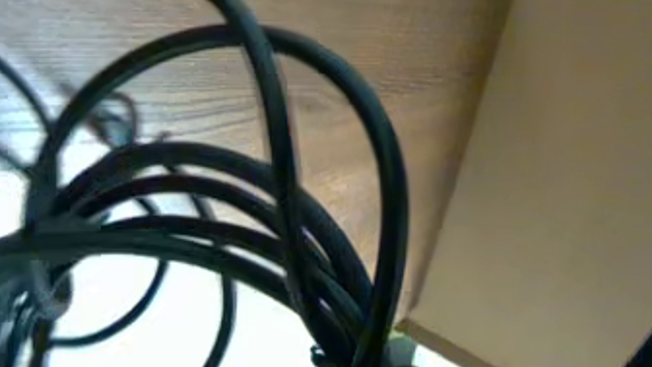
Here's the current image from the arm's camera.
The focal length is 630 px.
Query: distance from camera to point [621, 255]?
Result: ~31.7 in
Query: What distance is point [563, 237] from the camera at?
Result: ~33.2 in
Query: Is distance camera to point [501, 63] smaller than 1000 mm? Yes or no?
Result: yes
